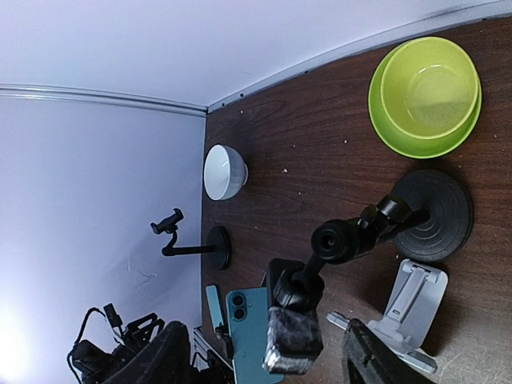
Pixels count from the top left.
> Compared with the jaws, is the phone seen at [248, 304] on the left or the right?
left
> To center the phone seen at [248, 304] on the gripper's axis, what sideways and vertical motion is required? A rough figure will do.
left by 0.02 metres, down by 0.18 metres
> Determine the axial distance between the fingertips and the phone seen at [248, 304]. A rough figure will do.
roughly 0.18 metres
